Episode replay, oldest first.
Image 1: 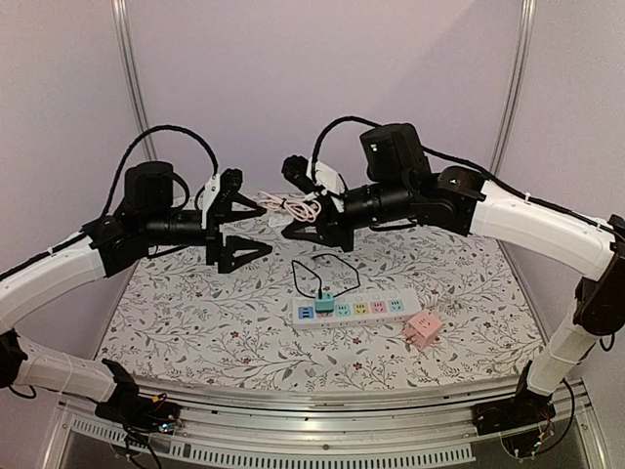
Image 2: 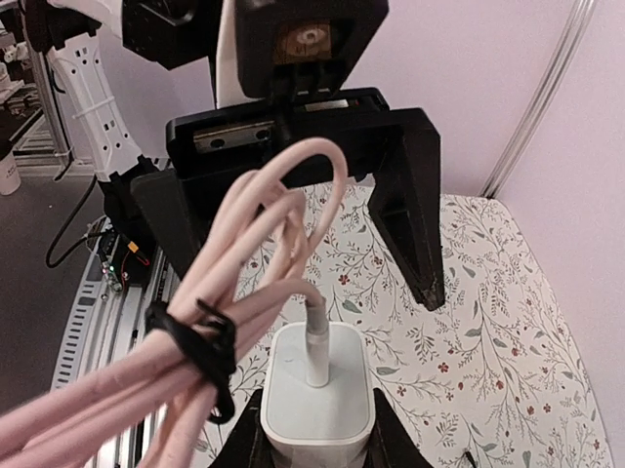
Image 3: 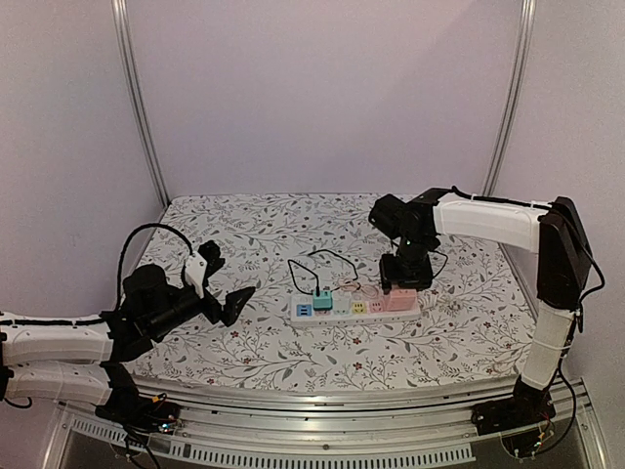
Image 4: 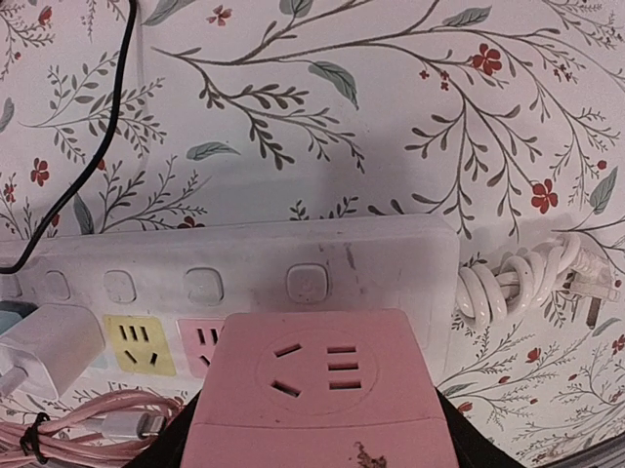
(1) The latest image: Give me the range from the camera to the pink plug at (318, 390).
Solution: 7.4 cm
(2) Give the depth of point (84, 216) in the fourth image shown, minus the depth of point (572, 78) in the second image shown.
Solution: -33.9 cm
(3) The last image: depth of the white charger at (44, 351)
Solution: 9.8 cm
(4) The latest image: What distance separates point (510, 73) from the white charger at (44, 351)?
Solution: 24.2 cm
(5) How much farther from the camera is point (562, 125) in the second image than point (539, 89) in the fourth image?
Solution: 40.9 cm
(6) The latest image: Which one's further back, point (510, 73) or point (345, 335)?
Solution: point (510, 73)
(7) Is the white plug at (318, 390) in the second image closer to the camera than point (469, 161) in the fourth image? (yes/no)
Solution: yes
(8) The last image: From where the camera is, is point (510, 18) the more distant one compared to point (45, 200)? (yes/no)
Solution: no
